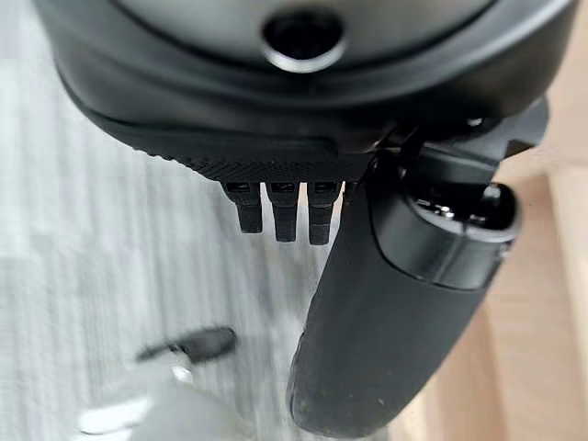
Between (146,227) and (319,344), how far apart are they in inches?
23.88

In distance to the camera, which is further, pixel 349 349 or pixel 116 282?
pixel 116 282

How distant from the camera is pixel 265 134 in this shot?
0.181 feet

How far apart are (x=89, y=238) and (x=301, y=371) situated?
0.620m

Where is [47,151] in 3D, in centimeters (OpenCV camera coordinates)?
(-49.9, -15.4, 52.7)

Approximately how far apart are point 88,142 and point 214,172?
64.0 centimetres

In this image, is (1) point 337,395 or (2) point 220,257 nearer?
(1) point 337,395

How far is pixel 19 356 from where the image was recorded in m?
0.480

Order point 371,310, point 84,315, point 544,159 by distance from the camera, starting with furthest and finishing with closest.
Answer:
point 84,315 > point 544,159 > point 371,310

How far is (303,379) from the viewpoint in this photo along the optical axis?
3.42 inches

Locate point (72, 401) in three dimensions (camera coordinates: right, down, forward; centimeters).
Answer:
(-42.9, 30.7, 50.0)

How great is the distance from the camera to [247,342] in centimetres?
63.0

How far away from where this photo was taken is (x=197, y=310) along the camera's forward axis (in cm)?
59.9

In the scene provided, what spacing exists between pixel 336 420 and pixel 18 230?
677mm

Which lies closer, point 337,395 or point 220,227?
point 337,395

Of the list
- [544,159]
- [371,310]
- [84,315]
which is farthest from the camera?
[84,315]

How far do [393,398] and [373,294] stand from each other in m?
0.035

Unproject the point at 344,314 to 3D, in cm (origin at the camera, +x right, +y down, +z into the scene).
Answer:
(0.9, 2.0, 6.7)

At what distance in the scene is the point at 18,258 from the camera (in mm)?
494

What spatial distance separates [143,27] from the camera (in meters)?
0.042

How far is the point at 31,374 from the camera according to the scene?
0.483m

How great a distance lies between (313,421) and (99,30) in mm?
111

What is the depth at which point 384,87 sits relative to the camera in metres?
0.047
